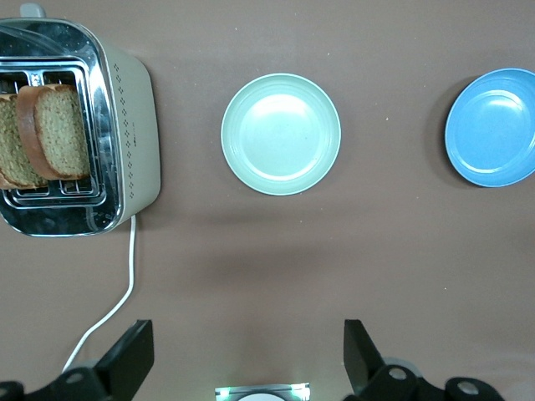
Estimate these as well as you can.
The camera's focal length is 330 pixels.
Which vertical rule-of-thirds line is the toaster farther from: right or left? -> Right
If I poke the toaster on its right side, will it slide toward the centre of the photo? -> No
